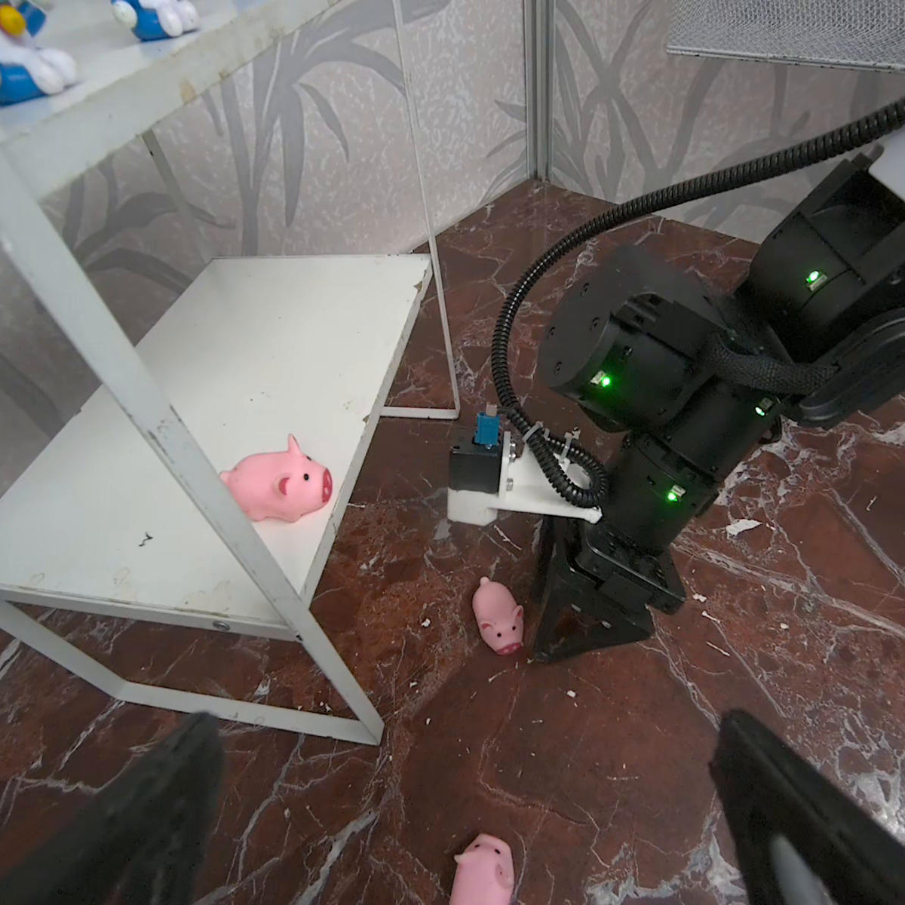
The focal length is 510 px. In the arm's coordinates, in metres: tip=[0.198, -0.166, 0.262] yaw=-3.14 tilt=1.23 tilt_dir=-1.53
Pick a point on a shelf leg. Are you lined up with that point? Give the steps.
Shelf leg: at (31, 253)
Going straight down, the gripper lands at: (514, 886)
Offset right in the picture ≈ -0.080 m
Offset up in the picture ≈ 0.070 m
Picture right, in the arm's axes = (cos(yaw), sin(yaw)) = (cos(-3.14), sin(-3.14)) = (-1.000, -0.002)
Picture up, in the arm's axes = (-sin(yaw), cos(yaw)) = (0.002, -1.000)
Move = offset right × picture right + offset up × picture up = -0.080 × (-1.000, -0.002) + 0.070 × (0.002, -1.000) = (0.080, -0.070) m
Target = tip + move = (0.198, -0.166) + (0.080, -0.070) = (0.278, -0.236) m
Distance to move = √(0.080² + (-0.070)²) = 0.106 m
Lined up (within 0.02 m)? 0.106 ≥ 0.02, so no
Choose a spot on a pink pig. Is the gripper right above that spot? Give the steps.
Pink pig: at (277, 485)
Going straight down, the gripper lands at: (514, 886)
Offset right in the picture ≈ -0.094 m
Offset up in the picture ≈ 0.124 m
Picture right, in the arm's axes = (cos(yaw), sin(yaw)) = (cos(-3.14), sin(-3.14)) = (-1.000, -0.002)
Picture up, in the arm's axes = (-sin(yaw), cos(yaw)) = (0.002, -1.000)
Move = offset right × picture right + offset up × picture up = -0.094 × (-1.000, -0.002) + 0.124 × (0.002, -1.000) = (0.094, -0.124) m
Target = tip + move = (0.198, -0.166) + (0.094, -0.124) = (0.292, -0.290) m
Distance to move = √(0.094² + (-0.124)²) = 0.156 m
Lined up (within 0.02 m)? 0.156 ≥ 0.02, so no
